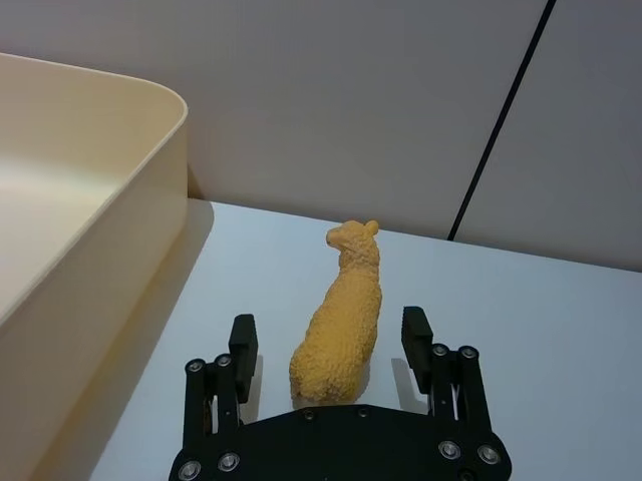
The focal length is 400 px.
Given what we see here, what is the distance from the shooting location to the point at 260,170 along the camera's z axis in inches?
10.83

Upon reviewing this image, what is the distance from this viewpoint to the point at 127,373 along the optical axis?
0.586 feet

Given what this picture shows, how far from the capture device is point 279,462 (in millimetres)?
104

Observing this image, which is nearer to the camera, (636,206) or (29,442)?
(29,442)

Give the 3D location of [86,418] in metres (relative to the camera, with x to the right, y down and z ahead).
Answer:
(-0.096, 0.073, 0.162)

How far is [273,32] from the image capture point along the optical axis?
0.217 metres

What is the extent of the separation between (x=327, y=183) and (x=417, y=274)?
87mm

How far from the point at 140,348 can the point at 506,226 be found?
24.2cm

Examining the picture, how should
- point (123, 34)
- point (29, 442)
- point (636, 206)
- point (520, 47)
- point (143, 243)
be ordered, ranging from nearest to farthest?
point (29, 442), point (143, 243), point (520, 47), point (123, 34), point (636, 206)

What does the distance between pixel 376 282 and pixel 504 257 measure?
0.486 feet

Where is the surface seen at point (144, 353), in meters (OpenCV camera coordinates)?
(-0.083, 0.054, 0.187)

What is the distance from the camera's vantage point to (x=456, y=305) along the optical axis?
0.240 m

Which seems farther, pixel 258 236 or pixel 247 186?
pixel 247 186

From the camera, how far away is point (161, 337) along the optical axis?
19.5cm

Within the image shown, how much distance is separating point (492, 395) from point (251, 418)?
0.118m

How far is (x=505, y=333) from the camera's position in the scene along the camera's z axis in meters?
0.229

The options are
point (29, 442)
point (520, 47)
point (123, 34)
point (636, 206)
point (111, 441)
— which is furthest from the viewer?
point (636, 206)

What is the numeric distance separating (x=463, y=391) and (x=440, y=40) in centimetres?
17.5

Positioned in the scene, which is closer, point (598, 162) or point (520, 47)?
point (520, 47)

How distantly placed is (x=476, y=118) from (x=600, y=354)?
15.2 cm

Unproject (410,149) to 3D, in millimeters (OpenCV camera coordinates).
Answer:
(58, -58, 250)

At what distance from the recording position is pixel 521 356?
21.6 centimetres

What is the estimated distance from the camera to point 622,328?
23.9 cm
